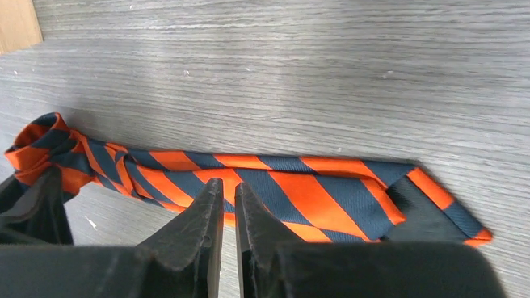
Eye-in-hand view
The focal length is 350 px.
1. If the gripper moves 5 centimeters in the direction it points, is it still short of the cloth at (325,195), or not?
no
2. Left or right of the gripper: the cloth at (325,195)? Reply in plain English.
Relative to my fingers, the cloth at (325,195) is on my right.
